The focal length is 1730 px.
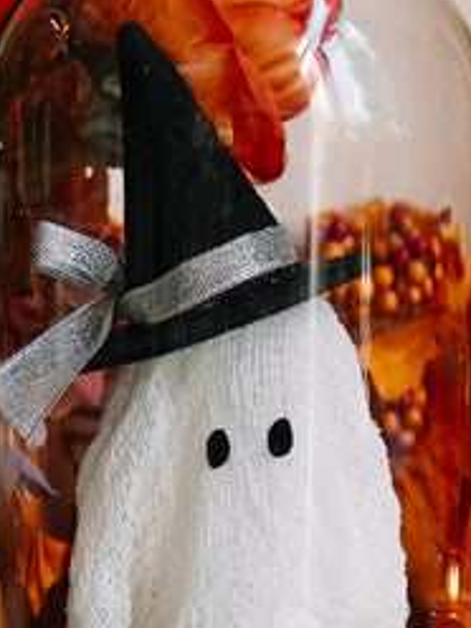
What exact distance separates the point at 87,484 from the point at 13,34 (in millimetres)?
194

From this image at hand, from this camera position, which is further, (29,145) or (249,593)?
(29,145)

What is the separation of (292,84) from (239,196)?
6cm

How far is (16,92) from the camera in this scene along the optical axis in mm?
694

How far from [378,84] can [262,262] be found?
10cm

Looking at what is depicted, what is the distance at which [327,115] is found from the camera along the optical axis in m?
0.63

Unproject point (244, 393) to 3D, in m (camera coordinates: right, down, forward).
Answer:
(0.00, 0.03, 0.59)

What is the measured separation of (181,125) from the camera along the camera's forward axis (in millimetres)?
601

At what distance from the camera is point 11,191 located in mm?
700

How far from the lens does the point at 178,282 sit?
59 cm

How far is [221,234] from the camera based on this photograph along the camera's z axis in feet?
1.94

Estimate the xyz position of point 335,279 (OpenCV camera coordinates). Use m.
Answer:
(0.04, -0.01, 0.61)

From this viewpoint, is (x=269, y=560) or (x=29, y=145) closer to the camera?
(x=269, y=560)

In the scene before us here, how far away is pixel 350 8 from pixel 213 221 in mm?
114

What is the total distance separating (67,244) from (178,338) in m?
0.06

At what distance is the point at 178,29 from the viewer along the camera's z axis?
0.65m

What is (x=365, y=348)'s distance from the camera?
2.11 feet

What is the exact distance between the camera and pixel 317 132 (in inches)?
24.8

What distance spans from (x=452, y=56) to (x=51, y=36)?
16 cm

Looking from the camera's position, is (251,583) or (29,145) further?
(29,145)

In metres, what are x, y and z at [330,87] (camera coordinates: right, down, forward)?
(0.03, -0.08, 0.63)
